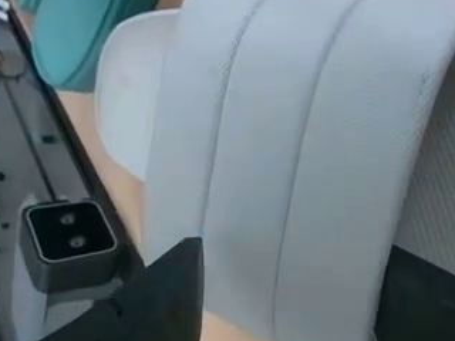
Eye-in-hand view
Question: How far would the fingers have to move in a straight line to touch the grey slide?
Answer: The grey slide is 0.036 meters away.

